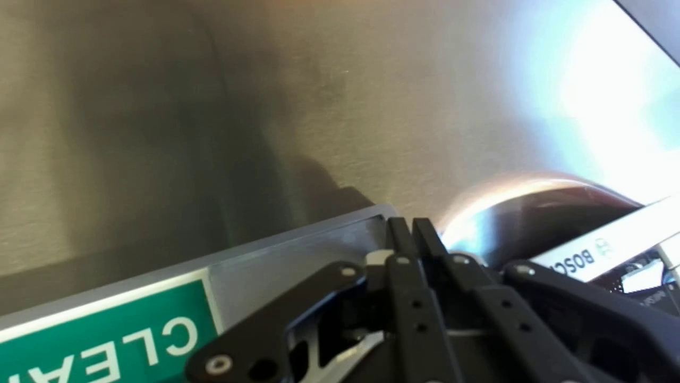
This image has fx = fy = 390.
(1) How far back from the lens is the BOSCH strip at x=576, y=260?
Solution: 19.6cm
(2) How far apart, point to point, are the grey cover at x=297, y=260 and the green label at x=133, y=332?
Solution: 6.5cm
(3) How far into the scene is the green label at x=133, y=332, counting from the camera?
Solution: 13.7cm
